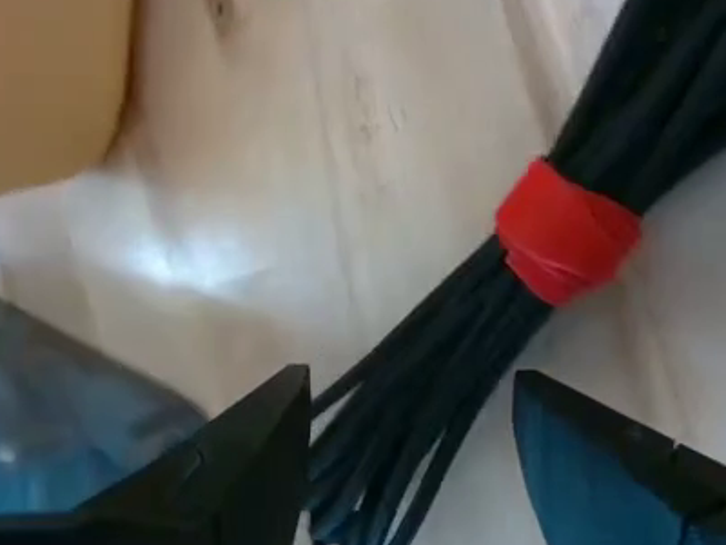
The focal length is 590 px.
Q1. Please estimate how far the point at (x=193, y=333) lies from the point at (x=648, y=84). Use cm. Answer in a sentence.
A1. I'd say 13.9 cm.

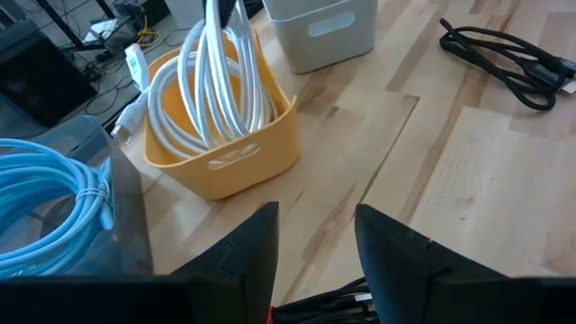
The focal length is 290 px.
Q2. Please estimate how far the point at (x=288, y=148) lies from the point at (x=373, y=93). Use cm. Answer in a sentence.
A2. I'd say 14.2 cm.

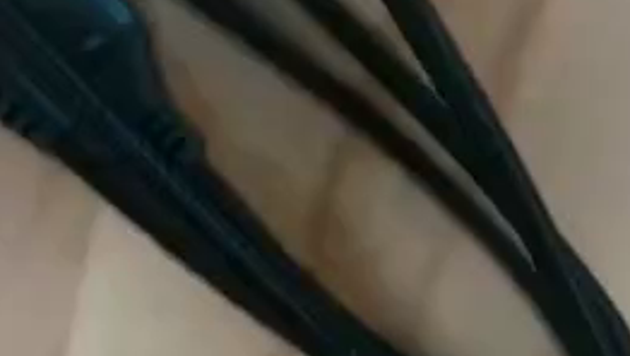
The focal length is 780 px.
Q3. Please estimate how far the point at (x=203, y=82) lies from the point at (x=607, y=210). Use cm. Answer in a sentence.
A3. I'd say 7.1 cm.

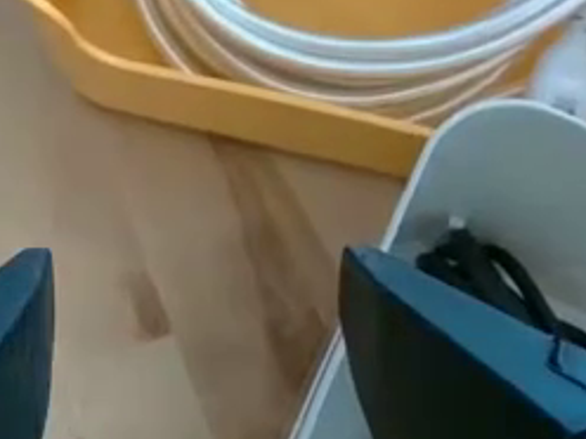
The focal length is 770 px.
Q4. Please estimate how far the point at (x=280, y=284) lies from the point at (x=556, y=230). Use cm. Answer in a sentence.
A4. I'd say 7.9 cm.

